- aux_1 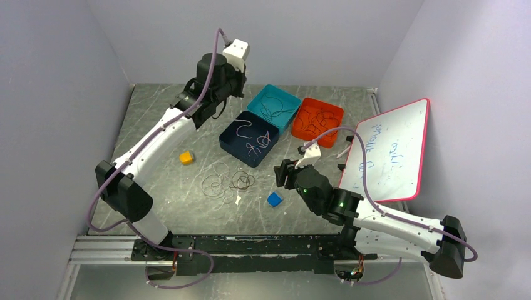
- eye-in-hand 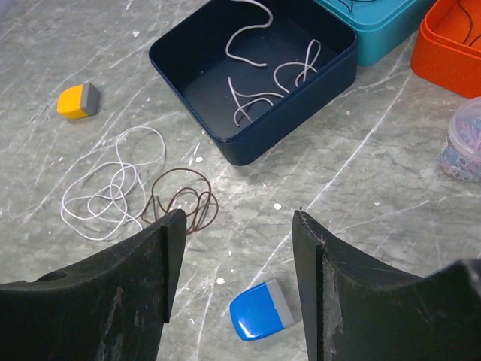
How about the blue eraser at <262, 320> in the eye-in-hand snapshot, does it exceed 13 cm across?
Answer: no
